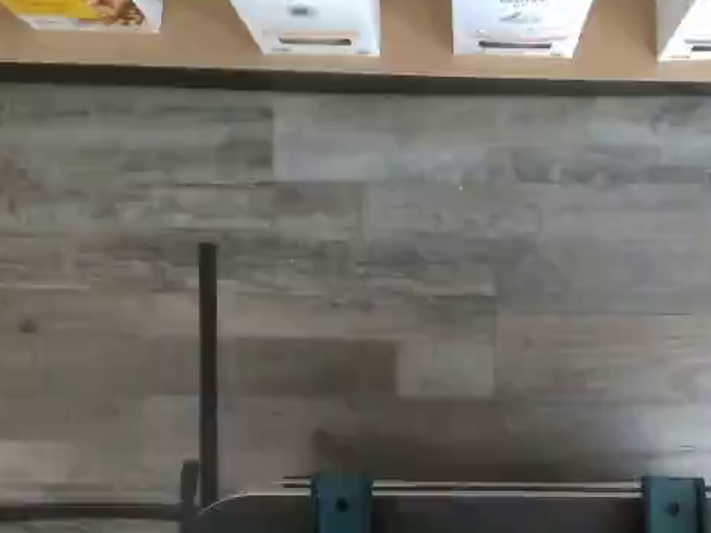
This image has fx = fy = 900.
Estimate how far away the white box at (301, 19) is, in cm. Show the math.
Real size ≈ 12.7 cm
Edges: (240, 19), (378, 19)
Size in the image = 378 − 240 = 138 px
Depth = focal length × real size / size in the image = 900 × 12.7 / 138 = 82.8 cm
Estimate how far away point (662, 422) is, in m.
0.99
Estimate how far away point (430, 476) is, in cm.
99.2
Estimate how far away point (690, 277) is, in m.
0.99
